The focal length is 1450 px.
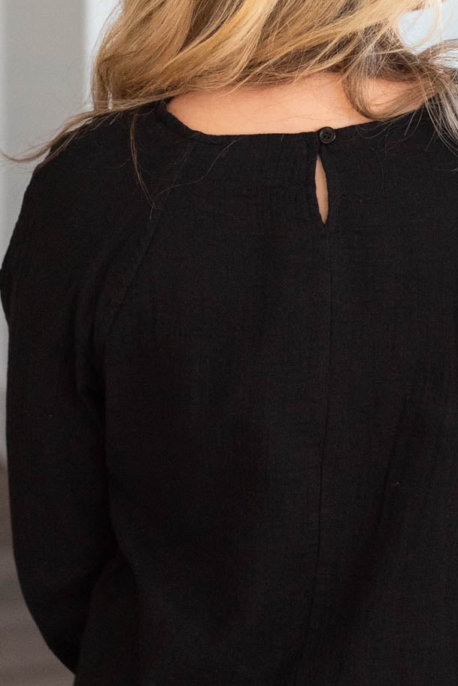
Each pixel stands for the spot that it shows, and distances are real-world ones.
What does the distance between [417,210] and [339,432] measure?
0.40 feet

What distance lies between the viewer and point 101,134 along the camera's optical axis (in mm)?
811

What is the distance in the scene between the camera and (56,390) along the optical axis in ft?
2.77

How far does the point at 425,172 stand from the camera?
742 millimetres

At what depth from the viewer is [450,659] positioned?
773 millimetres

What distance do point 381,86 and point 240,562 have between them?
27cm

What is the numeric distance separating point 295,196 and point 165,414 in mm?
139

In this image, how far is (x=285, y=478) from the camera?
0.75m

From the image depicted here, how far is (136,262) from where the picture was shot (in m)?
0.76

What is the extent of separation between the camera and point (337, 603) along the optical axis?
781 millimetres

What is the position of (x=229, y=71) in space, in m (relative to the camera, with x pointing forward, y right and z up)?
(0.79, 0.00, 0.15)

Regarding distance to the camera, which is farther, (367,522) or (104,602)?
(104,602)

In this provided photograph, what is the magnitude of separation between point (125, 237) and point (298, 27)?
145 mm

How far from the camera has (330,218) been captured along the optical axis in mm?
736

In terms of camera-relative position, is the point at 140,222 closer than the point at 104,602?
Yes

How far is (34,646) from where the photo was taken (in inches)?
115

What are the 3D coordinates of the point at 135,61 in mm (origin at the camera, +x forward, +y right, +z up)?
(843, -54, 163)

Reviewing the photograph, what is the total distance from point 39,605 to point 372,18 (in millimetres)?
459

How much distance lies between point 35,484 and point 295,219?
0.89 ft

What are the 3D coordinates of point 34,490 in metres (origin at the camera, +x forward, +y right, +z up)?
(0.91, -0.12, -0.09)

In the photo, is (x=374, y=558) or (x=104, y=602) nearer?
(x=374, y=558)
